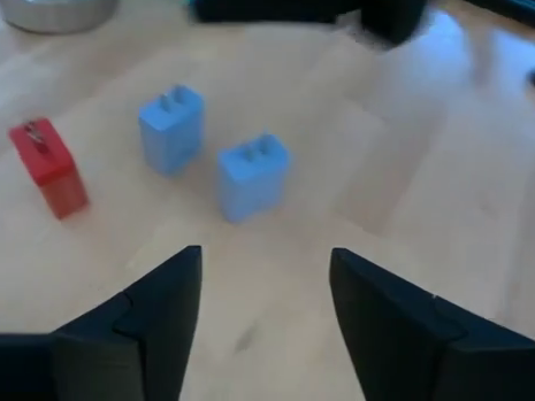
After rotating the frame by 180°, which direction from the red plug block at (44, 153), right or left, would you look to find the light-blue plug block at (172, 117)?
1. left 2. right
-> 1. left
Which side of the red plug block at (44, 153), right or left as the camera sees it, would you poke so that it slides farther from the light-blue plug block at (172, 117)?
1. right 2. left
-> 1. right
